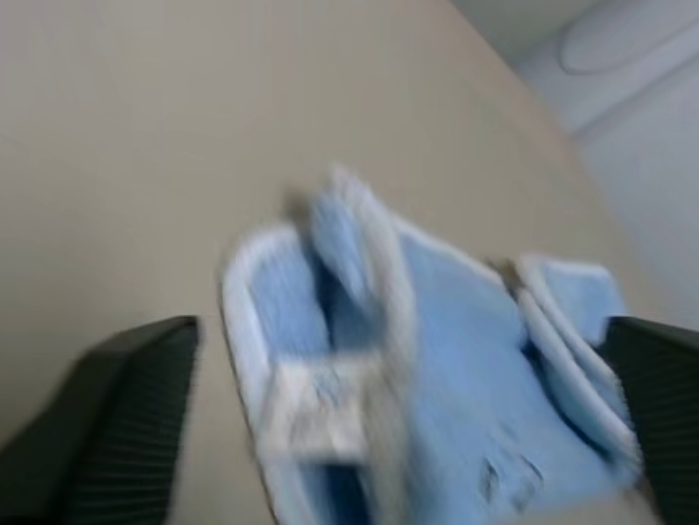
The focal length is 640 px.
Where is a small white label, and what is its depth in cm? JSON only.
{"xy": [315, 396], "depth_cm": 15.3}
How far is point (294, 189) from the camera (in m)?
0.227
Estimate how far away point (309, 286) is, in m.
0.180
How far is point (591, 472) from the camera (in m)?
0.265
